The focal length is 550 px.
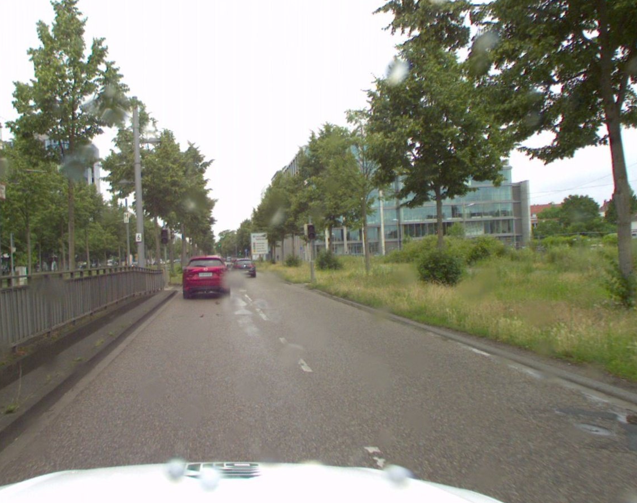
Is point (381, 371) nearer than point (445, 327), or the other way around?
point (381, 371)

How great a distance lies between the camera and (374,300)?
16.4 m

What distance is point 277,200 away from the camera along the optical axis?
61.9 meters

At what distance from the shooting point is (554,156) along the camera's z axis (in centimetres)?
1422

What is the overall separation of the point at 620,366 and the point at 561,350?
1.05 metres

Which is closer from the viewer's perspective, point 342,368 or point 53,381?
point 53,381

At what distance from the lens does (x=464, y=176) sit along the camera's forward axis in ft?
73.9

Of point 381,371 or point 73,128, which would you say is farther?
point 73,128

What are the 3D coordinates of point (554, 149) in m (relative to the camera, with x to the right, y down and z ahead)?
(5.18, -2.31, 13.99)

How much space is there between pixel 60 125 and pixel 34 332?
5.01 metres

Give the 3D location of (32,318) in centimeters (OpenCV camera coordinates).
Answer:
(-394, 92, 690)

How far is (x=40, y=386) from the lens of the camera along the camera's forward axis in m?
5.39

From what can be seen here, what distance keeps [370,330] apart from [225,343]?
10.5 feet

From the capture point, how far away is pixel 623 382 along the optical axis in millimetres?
7106

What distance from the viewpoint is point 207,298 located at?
20.0m

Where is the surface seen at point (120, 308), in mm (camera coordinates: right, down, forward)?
(-4844, 1386, 12578)

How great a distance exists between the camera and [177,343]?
9465 millimetres

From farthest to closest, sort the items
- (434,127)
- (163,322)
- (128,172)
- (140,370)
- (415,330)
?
1. (128,172)
2. (434,127)
3. (163,322)
4. (415,330)
5. (140,370)

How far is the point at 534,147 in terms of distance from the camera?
1409 cm

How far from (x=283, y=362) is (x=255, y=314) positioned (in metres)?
6.70

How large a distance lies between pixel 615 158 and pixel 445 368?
7.76 meters

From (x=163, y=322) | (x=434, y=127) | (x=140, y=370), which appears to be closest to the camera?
(x=140, y=370)

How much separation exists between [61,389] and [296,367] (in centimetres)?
323
